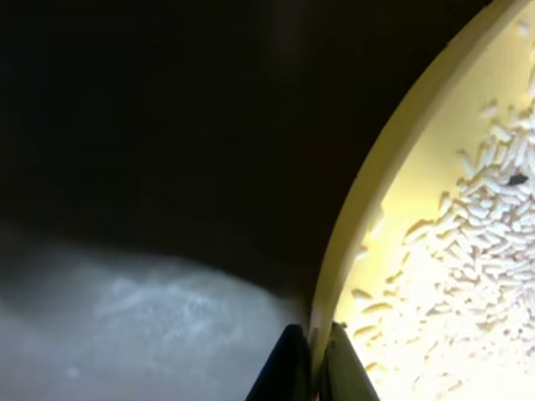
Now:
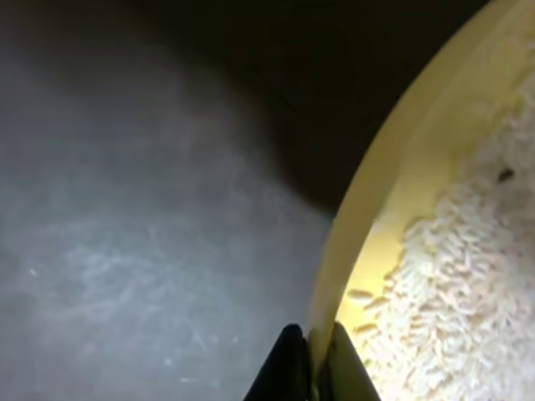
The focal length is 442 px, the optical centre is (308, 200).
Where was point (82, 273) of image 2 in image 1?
[80, 314]
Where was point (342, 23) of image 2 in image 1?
out of view
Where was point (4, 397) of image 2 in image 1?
out of view
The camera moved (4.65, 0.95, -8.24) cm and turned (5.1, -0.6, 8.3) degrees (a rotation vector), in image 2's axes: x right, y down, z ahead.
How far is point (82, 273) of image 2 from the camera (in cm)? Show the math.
In image 1: (80, 314)
Lens distortion: small
Corrected for the turn = (80, 314) rotated by (-5.1, 0.6, -8.3) degrees = (101, 389)
Shift in y = 389 - 273 = 116 px
Pixels from centre = 389 - 200 = 189 px
Depth = (focal length * move down - pixels from centre * move ahead) / shift = (442 * 0.95 - 189 * (-8.24)) / 116 = (419.9 - (-1557.36)) / 116 = 1977.26 / 116 = 17.0 cm
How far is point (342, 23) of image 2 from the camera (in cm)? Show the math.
In image 1: out of view, so can't triangulate
Estimated depth ~ 18.0 cm
